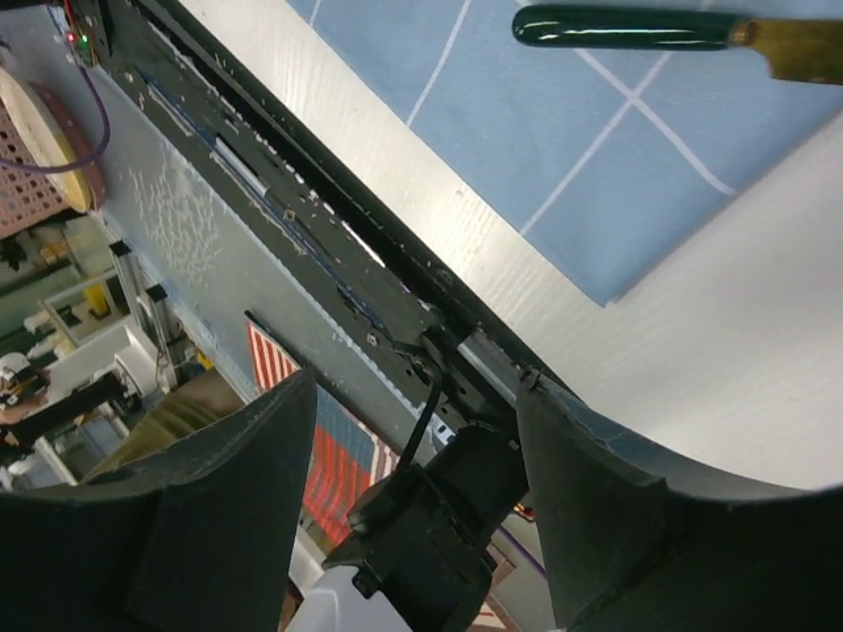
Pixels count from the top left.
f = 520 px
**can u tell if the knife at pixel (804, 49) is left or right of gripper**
Right.

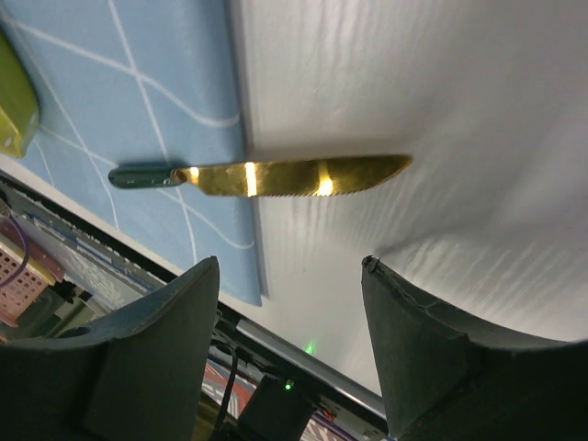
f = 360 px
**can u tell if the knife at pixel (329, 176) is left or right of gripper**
Right.

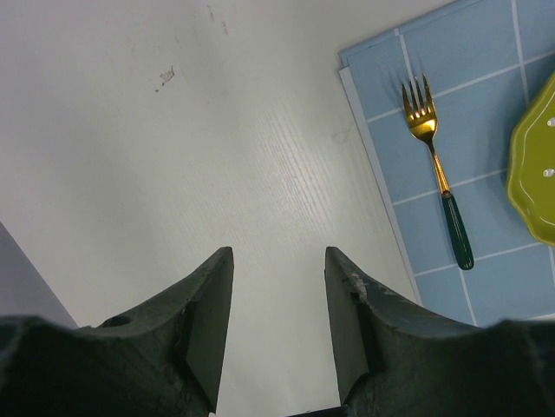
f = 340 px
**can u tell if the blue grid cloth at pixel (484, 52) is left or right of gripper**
Right.

